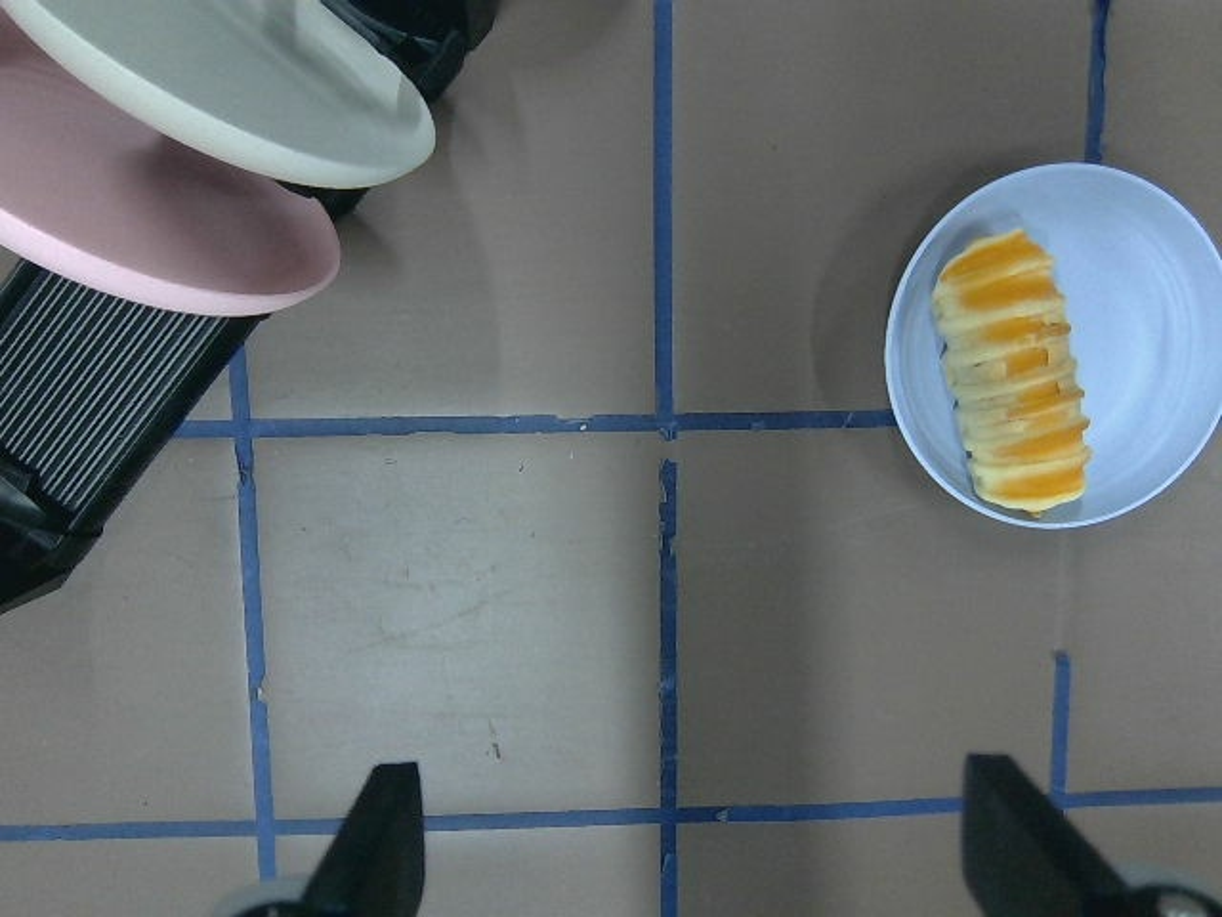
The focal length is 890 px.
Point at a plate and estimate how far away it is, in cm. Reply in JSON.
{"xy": [1138, 266], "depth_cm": 50.4}
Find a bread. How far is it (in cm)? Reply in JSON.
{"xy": [999, 304], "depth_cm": 46.3}
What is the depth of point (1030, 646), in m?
0.533
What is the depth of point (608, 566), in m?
0.517
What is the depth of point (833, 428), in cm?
51.3
